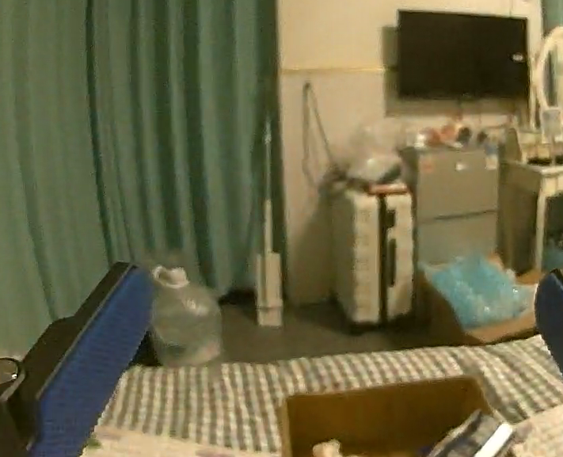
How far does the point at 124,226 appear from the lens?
2322mm

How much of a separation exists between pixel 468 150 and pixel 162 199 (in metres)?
1.439

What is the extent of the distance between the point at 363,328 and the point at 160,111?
4.494 feet

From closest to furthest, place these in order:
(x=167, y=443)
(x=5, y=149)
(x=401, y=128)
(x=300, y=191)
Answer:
(x=167, y=443), (x=5, y=149), (x=401, y=128), (x=300, y=191)

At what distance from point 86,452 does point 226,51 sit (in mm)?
2008

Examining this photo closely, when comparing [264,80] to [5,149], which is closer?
[5,149]

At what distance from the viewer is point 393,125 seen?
2191 mm

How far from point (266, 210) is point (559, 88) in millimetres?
1644

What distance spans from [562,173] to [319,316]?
1316 mm

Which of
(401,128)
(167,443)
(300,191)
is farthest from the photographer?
(300,191)

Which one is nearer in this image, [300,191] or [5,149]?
[5,149]

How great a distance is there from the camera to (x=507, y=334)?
1.576 m

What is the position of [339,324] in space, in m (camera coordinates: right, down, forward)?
(0.256, 0.446, 2.217)

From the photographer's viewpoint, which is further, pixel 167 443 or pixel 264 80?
pixel 264 80

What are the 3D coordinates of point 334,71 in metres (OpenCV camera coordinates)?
(0.242, -0.726, 2.178)

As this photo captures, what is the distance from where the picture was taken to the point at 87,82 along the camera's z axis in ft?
6.807

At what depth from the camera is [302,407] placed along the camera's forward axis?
0.503 m

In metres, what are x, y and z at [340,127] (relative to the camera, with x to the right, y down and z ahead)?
(0.273, -0.469, 2.244)

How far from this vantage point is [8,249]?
136.4cm

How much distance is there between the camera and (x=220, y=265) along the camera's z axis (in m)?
2.432

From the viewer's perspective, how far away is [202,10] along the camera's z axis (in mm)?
2073

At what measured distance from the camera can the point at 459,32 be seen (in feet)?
6.820

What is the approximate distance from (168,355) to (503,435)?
1534 millimetres
